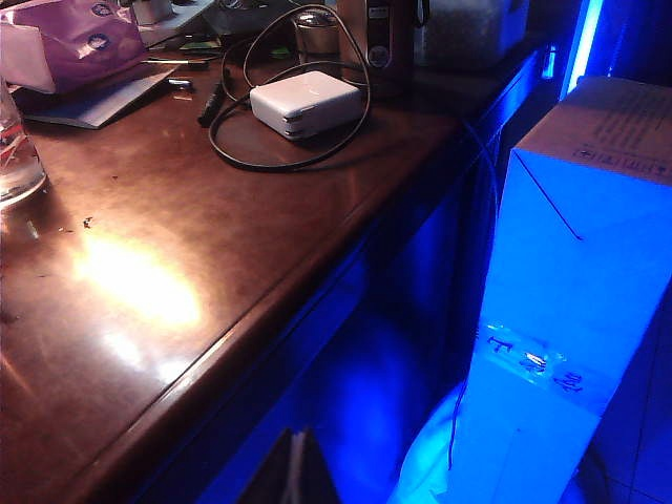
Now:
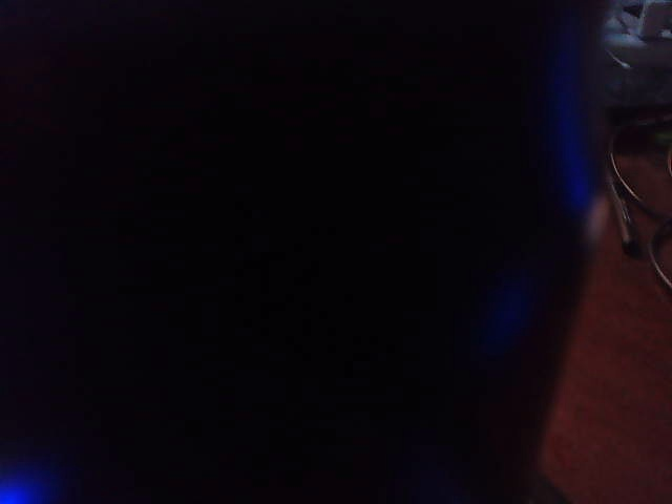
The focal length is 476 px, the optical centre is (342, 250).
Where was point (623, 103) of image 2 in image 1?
[246, 30]
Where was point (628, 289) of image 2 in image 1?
[188, 143]
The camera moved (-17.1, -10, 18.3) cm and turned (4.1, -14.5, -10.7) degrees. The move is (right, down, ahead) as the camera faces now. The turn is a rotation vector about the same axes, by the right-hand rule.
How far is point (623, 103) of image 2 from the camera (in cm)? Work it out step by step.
Match in image 1: (246, 30)
Lens distortion: small
With the camera's turn undone = (246, 30) rotated by (-4.1, 14.5, 10.7) degrees = (406, 69)
Parallax in x = 406 - 623 = -217 px
Pixels from centre = 406 - 342 = 64 px
Depth = (focal length * move right - pixels from centre * move ahead) / parallax = (476 * (-17.1) - 64 * 18.3) / (-217) = (-8139.6 - 1171.2) / (-217) = -9310.8 / (-217) = 42.9 cm
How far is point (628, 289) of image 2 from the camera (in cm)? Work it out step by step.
Match in image 1: (188, 143)
Lens distortion: small
With the camera's turn undone = (188, 143) rotated by (-4.1, 14.5, 10.7) degrees = (332, 168)
Parallax in x = 332 - 628 = -296 px
Pixels from centre = 332 - 342 = -10 px
Depth = (focal length * move right - pixels from centre * move ahead) / parallax = (476 * (-17.1) - (-10) * 18.3) / (-296) = (-8139.6 - (-183)) / (-296) = -7956.6 / (-296) = 26.9 cm
